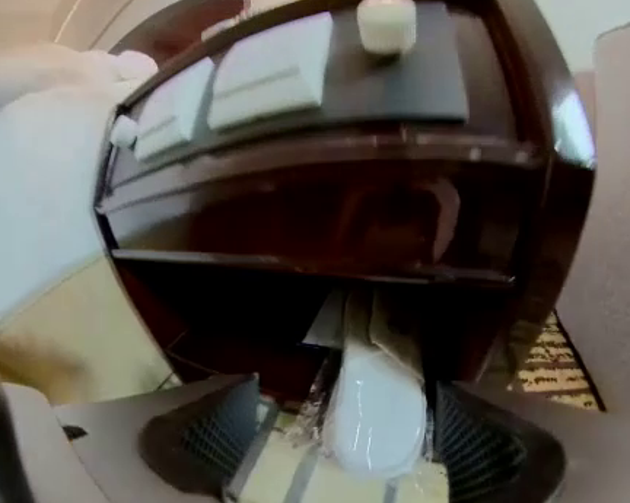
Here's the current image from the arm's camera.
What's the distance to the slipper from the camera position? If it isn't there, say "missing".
17.3 cm

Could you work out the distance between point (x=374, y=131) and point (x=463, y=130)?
4.6 cm

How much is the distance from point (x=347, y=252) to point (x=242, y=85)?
13.4 cm

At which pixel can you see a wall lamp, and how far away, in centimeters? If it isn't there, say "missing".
missing

